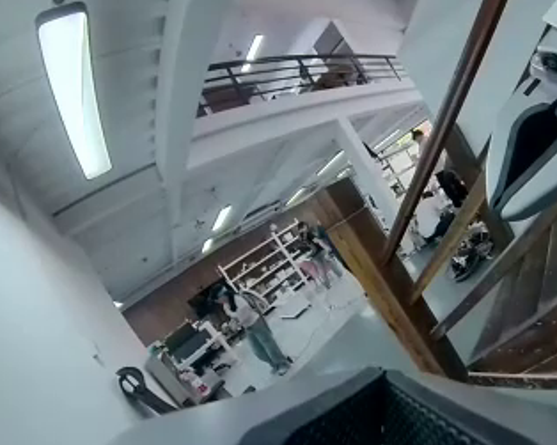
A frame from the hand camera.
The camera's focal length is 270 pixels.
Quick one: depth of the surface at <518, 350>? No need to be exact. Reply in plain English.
I'd say 0.7 m.

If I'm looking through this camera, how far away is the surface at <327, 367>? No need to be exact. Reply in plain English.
Around 2.4 m.

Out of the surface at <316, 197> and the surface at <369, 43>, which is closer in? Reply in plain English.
The surface at <316, 197> is nearer.

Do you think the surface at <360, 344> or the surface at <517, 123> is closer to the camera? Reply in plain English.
The surface at <517, 123> sits closer.

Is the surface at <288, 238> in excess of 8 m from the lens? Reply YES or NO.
NO

